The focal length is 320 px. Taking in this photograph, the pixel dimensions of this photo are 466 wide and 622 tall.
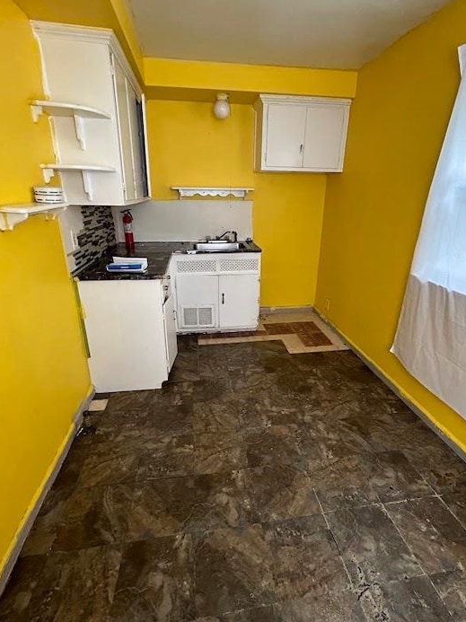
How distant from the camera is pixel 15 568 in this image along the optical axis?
133 cm

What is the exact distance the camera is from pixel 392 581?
1.27 meters

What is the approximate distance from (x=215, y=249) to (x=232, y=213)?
58cm

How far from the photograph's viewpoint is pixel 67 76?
1765 mm

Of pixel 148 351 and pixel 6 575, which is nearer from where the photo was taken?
pixel 6 575

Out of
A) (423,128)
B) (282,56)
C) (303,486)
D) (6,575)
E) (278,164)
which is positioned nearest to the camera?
(6,575)

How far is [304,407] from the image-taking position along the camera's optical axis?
227 centimetres

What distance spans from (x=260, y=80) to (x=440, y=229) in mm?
1998

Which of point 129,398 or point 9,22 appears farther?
point 129,398

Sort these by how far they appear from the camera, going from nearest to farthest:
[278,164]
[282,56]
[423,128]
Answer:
[423,128], [282,56], [278,164]

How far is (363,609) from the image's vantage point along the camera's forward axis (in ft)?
3.87

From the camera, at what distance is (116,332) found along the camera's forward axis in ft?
7.58

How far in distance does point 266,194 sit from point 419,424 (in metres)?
2.58

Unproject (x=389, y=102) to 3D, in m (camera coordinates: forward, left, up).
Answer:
(2.37, -1.17, 1.55)

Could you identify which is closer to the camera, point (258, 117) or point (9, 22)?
point (9, 22)

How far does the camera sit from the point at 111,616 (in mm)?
1174

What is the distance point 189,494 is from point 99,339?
1.23 metres

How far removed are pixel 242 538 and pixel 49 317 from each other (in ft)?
4.83

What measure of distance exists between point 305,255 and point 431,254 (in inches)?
75.6

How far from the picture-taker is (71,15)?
158cm

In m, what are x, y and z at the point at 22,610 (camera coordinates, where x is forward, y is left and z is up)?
(1.20, 0.76, -1.08)

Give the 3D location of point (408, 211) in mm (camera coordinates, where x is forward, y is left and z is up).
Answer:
(2188, -1206, 687)

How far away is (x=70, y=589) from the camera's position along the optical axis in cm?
125
